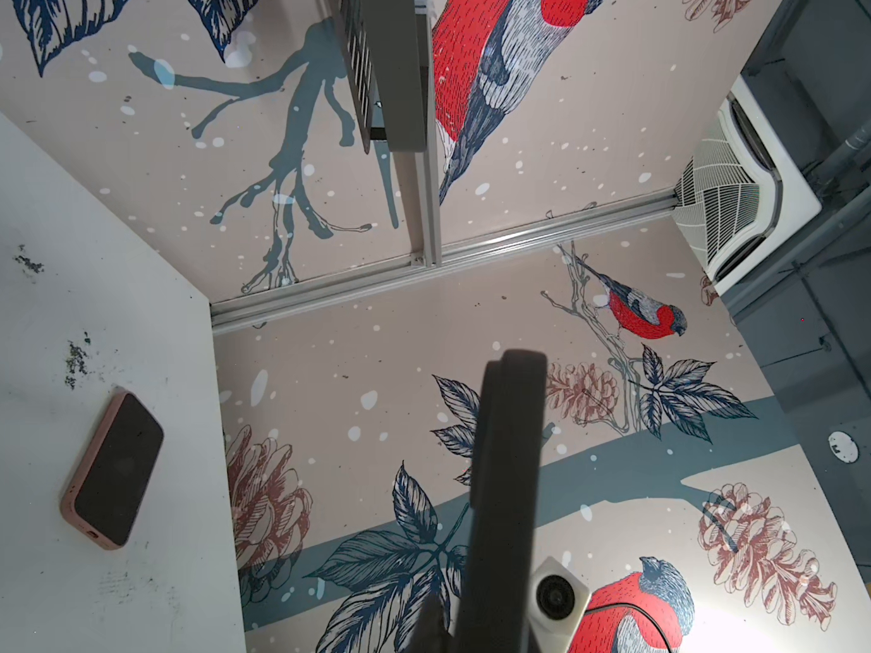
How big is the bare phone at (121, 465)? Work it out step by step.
Physical span ≈ 14.6 cm
Endpoints: (86, 536), (149, 411)
Span in the image = √((149 - 86)² + (536 - 411)²) = 140 px
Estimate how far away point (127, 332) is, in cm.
51.5
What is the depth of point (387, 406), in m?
0.766
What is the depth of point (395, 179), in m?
0.670
